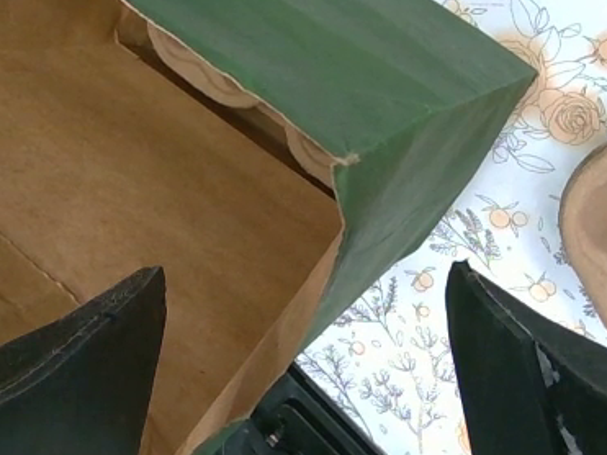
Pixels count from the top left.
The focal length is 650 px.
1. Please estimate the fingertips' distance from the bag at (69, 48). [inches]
10.0
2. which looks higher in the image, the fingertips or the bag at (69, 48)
the bag at (69, 48)
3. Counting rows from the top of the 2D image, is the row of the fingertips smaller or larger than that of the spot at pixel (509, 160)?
larger
